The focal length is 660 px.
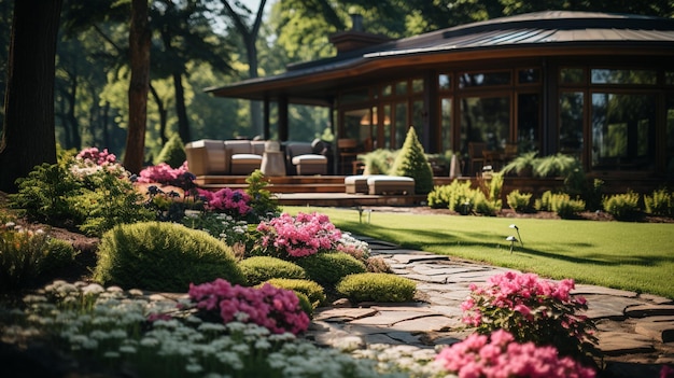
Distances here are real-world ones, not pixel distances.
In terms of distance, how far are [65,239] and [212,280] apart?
5.81ft

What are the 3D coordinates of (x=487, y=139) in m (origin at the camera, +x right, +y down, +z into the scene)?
(4.05, -1.33, 17.84)

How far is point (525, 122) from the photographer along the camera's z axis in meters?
17.3

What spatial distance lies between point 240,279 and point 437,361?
8.02 ft

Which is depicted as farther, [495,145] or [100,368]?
[495,145]

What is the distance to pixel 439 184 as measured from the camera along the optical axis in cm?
1562

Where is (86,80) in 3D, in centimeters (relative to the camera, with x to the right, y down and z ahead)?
(-1650, -717, 4366)

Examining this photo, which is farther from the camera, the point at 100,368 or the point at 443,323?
the point at 443,323

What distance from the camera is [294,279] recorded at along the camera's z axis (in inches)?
237

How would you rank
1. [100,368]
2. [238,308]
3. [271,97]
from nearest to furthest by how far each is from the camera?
[100,368] < [238,308] < [271,97]

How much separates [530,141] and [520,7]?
13003 millimetres

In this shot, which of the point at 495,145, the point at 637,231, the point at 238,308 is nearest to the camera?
the point at 238,308

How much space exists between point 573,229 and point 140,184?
7.54 meters

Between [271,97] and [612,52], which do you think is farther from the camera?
[271,97]

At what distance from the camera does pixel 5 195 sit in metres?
7.52

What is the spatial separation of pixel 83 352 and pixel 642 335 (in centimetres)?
401

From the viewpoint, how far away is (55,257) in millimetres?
5309

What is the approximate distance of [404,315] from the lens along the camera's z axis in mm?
5430

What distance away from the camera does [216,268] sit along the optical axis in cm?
532

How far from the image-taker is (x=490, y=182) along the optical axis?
14.3 m

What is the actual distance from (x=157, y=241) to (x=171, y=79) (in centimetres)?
3607

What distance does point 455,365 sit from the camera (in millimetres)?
3314

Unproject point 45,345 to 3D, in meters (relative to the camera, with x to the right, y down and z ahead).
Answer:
(-1.37, 0.73, 3.12)
